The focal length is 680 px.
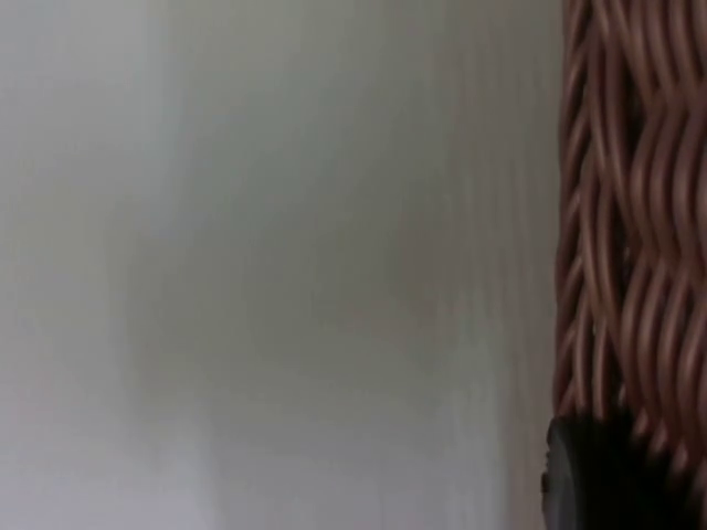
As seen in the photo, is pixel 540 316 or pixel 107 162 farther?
pixel 540 316

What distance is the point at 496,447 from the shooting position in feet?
0.55

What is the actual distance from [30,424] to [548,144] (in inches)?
4.98

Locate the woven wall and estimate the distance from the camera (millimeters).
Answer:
(635,221), 104 millimeters

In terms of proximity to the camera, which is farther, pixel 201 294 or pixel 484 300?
pixel 484 300

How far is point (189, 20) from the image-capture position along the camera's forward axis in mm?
128

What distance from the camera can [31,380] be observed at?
0.396 ft

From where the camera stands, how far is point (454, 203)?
156mm

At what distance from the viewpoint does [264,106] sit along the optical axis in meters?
0.14

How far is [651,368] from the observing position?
0.10 m

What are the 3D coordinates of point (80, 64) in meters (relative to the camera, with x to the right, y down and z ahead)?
(-0.049, -0.038, 0.121)

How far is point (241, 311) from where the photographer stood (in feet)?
0.45

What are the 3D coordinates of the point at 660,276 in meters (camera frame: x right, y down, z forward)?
(0.045, 0.000, 0.101)

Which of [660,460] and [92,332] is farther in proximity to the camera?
[92,332]

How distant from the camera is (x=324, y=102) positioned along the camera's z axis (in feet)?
0.46

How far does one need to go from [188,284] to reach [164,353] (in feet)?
0.05

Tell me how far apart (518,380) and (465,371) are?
0.02 metres

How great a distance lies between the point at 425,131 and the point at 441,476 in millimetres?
81
